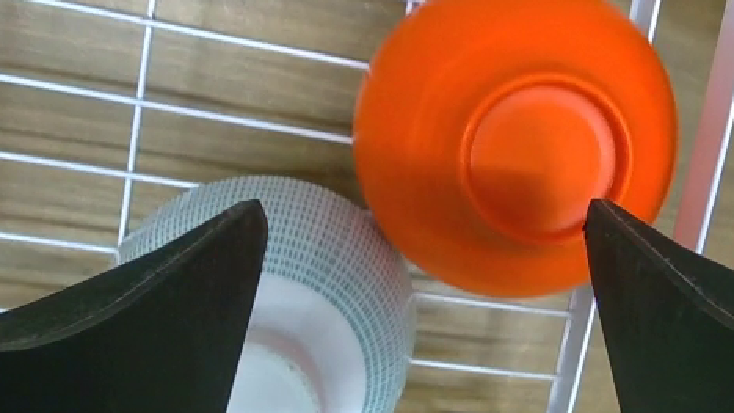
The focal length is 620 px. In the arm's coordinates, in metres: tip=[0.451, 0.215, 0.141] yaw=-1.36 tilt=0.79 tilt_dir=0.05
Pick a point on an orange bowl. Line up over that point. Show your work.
Orange bowl: at (515, 104)
Going straight down, the gripper lands at: (409, 192)
Gap right in the image: about 0.027 m
Gap up in the image: about 0.026 m
Image right, in the arm's axes = (cos(yaw), sin(yaw)) = (cos(-1.36), sin(-1.36)) = (0.209, -0.978)
Image up, in the arm's axes = (-sin(yaw), cos(yaw)) = (0.978, 0.209)
Move = gap right * image right + gap up * image up = 0.027 * (0.209, -0.978) + 0.026 * (0.978, 0.209) = (0.031, -0.021) m
New position = tip + move = (0.451, 0.215) + (0.031, -0.021) = (0.482, 0.194) m
Distance to move = sqrt(0.031^2 + (-0.021)^2) = 0.037 m
Lined up already (within 0.02 m)? 0.037 >= 0.02, so no
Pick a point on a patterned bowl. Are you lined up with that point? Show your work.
Patterned bowl: at (327, 352)
Going straight down, the gripper lands at: (409, 192)
Gap right in the image: about -0.026 m
Gap up in the image: about -0.048 m
Image right, in the arm's axes = (cos(yaw), sin(yaw)) = (cos(-1.36), sin(-1.36)) = (0.209, -0.978)
Image up, in the arm's axes = (-sin(yaw), cos(yaw)) = (0.978, 0.209)
Move = gap right * image right + gap up * image up = -0.026 * (0.209, -0.978) + (-0.048) * (0.978, 0.209) = (-0.052, 0.015) m
New position = tip + move = (0.451, 0.215) + (-0.052, 0.015) = (0.399, 0.230) m
Distance to move = sqrt((-0.052)^2 + 0.015^2) = 0.054 m
Lined up (within 0.02 m)? 0.054 >= 0.02, so no
